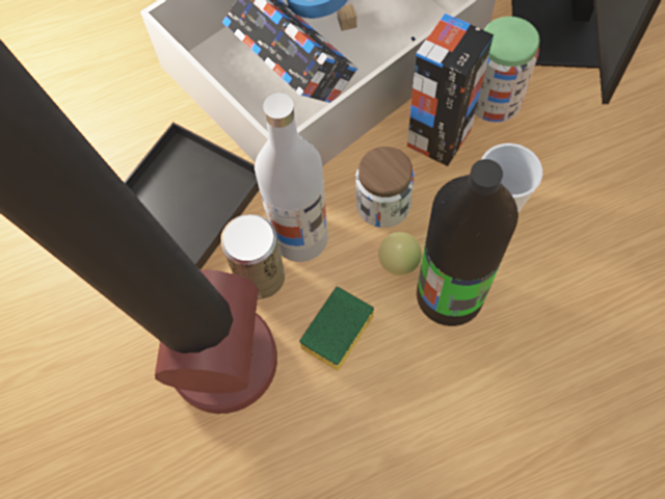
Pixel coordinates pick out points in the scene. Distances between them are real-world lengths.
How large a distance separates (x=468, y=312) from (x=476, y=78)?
0.29 m

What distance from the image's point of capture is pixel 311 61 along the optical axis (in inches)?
39.63

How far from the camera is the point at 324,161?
105.2 cm

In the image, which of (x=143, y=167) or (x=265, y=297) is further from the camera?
(x=143, y=167)

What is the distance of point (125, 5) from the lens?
119.5 cm

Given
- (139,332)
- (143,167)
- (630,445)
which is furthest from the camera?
(143,167)

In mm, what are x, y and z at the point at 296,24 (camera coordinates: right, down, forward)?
(-50, -317, 1047)

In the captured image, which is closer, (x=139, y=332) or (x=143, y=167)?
(x=139, y=332)

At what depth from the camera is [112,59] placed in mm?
1151

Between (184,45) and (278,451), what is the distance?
62.4cm

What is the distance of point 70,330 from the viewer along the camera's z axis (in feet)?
3.17

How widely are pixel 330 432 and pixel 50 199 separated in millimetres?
517

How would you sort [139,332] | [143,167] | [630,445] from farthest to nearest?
1. [143,167]
2. [139,332]
3. [630,445]

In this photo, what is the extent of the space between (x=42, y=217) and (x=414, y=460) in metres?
0.55

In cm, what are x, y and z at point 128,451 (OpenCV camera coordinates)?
(-24.7, 24.5, 90.0)

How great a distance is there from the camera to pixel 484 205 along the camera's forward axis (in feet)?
2.32

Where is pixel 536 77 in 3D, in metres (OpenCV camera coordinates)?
(0.305, -0.257, 1.110)

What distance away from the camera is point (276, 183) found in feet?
2.69

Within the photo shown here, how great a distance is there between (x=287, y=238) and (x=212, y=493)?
0.32 metres

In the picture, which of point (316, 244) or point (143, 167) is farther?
point (143, 167)

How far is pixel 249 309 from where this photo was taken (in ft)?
2.73

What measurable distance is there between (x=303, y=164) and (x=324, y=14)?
37.1 cm

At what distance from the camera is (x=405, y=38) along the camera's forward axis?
1.14 metres
